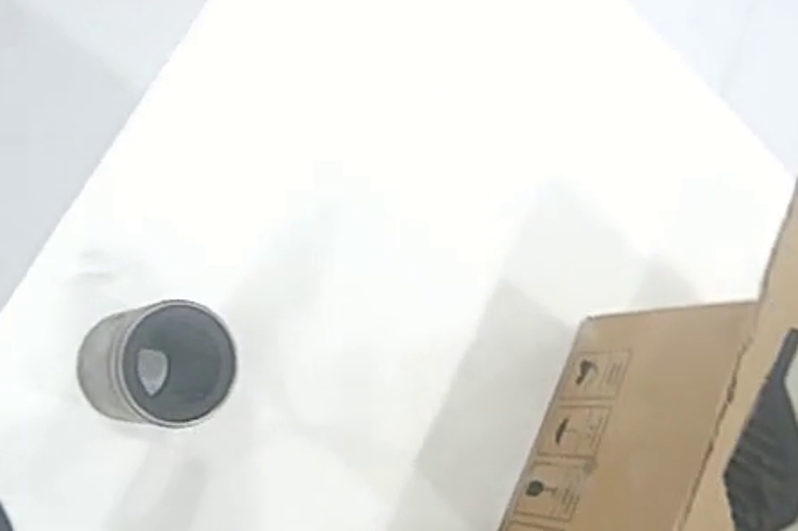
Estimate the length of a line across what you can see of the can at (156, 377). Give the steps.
Physical size ≈ 4.9 cm
Edge pixels: (156, 304), (156, 426)
Size in the image = 426 - 304 = 122 px
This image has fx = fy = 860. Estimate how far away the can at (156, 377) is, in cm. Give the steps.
Depth = focal length * physical size / size in the image = 860 * 4.9 / 122 = 34.5 cm
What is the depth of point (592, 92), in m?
0.581
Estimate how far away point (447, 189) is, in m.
0.510
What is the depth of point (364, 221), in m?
0.478
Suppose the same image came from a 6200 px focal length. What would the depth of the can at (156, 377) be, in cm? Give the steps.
Depth = focal length * physical size / size in the image = 6200 * 4.9 / 122 = 249.0 cm
